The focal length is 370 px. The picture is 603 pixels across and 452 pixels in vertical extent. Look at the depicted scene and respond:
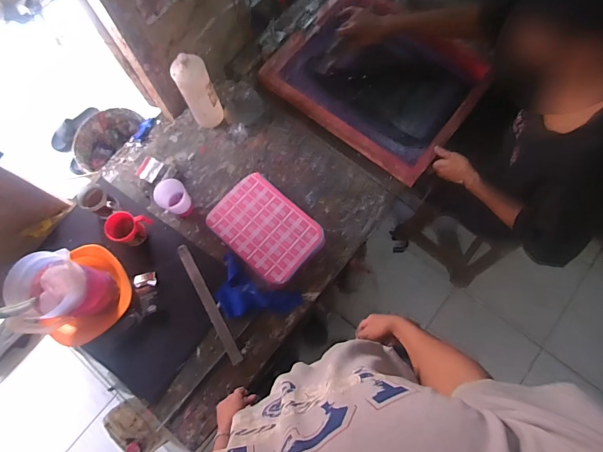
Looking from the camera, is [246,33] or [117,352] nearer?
[117,352]

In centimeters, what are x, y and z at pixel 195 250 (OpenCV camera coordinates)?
(-28.4, 6.6, 99.0)

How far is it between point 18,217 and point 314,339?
3.306 ft

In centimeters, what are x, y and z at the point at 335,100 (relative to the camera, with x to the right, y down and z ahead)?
(10.6, -39.3, 115.0)

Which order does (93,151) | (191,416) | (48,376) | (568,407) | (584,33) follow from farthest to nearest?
(48,376) > (93,151) > (191,416) > (584,33) > (568,407)

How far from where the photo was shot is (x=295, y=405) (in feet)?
1.126

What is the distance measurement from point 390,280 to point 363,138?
2.913 ft

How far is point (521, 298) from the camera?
164.7 cm

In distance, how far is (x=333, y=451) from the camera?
0.837 ft

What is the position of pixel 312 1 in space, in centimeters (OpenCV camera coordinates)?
(3.6, -74.3, 122.0)

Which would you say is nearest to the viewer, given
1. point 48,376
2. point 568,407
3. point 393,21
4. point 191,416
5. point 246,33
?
point 568,407

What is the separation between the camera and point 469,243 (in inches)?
63.60

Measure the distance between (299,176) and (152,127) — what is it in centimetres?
61.4

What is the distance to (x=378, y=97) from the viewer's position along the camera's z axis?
1.127 meters

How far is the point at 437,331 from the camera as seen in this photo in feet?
5.463

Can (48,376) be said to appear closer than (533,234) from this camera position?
No

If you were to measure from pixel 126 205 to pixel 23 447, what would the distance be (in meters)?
1.591

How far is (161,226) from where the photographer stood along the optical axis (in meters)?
1.013

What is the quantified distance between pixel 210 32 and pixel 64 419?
194.0 centimetres

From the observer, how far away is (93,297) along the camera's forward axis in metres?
0.836

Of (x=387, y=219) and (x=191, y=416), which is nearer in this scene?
(x=191, y=416)

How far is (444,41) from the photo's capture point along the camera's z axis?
1159 millimetres

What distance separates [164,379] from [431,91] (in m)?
1.092
